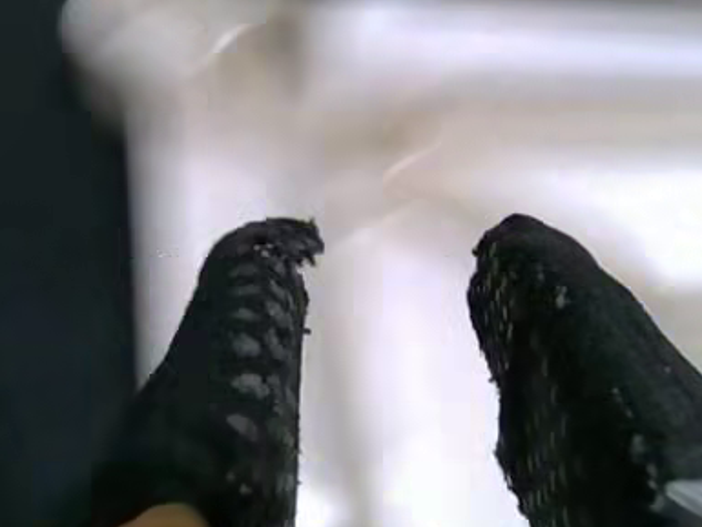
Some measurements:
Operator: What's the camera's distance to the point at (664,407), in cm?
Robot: The camera is 6.3 cm from the point at (664,407).
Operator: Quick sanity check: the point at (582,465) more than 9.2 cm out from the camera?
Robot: No
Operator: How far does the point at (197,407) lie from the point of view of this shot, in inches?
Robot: Approximately 2.5 in.
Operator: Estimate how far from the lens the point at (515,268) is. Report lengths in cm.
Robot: Roughly 8.6 cm.
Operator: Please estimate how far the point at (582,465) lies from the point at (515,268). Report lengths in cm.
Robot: roughly 2.6 cm
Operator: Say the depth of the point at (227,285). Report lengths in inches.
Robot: The depth is 3.0 in.
